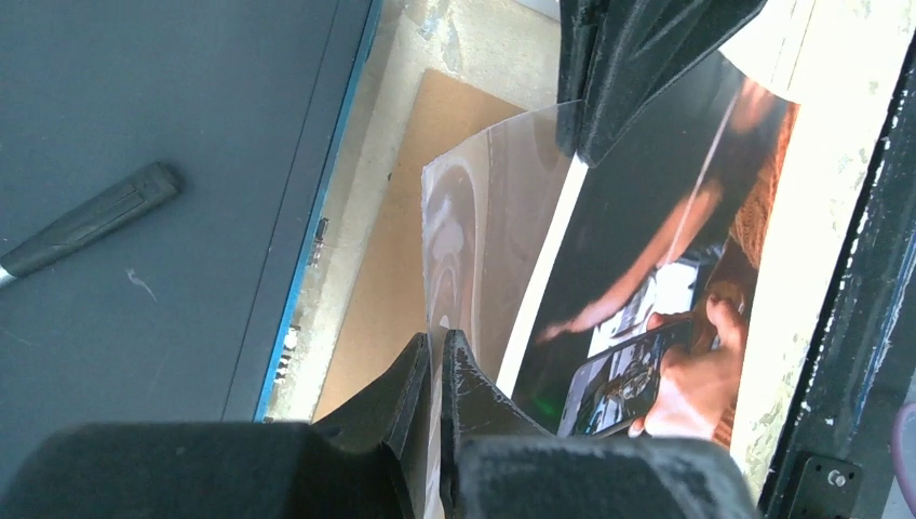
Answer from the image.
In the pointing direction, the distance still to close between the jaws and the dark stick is 79 millimeters.
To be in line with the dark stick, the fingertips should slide 166 millimeters left.
